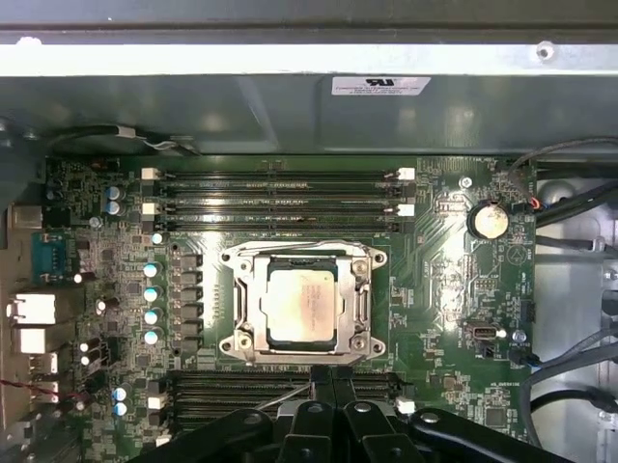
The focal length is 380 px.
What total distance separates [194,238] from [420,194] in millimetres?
141

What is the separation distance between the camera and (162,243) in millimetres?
236

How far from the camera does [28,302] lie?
20.9 cm

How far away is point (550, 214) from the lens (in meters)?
0.24

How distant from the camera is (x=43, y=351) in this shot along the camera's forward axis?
0.21 m

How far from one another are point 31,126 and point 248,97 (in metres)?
0.11

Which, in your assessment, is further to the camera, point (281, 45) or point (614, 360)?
point (614, 360)

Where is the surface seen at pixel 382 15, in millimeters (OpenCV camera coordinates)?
(17, -48, 84)

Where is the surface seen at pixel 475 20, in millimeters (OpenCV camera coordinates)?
(37, -48, 84)

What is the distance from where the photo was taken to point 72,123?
0.570 feet

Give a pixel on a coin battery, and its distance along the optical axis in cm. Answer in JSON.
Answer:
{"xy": [488, 220], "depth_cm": 22.7}

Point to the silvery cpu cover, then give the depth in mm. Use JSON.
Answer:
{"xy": [364, 304], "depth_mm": 229}

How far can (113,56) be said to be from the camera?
0.09 meters

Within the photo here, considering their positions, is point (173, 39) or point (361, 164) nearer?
point (173, 39)

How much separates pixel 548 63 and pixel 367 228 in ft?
0.50

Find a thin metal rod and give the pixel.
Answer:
[280,399]

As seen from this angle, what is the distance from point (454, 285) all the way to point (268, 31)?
195 mm

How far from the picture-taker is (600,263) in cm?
24.6

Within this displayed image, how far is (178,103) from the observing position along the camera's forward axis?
14.8cm

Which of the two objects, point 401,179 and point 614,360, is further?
point 614,360
